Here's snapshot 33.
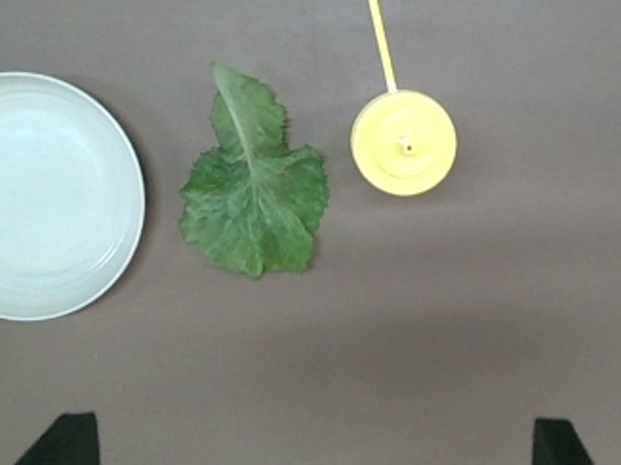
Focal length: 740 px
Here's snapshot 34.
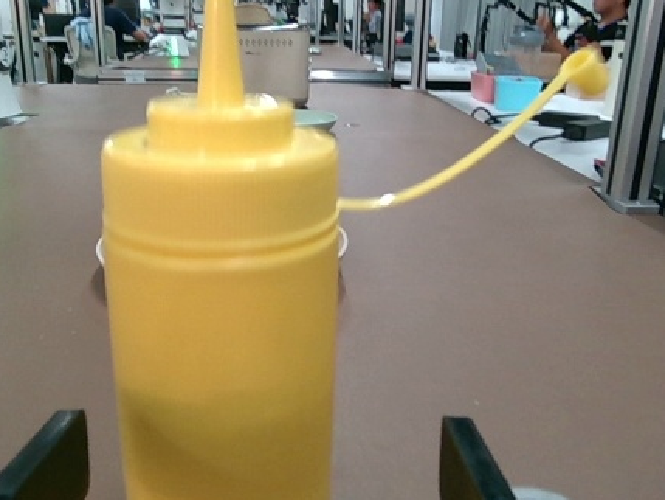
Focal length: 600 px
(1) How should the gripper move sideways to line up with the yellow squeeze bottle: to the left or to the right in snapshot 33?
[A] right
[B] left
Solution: [A]
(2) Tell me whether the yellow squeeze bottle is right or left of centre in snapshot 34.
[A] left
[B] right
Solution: [A]
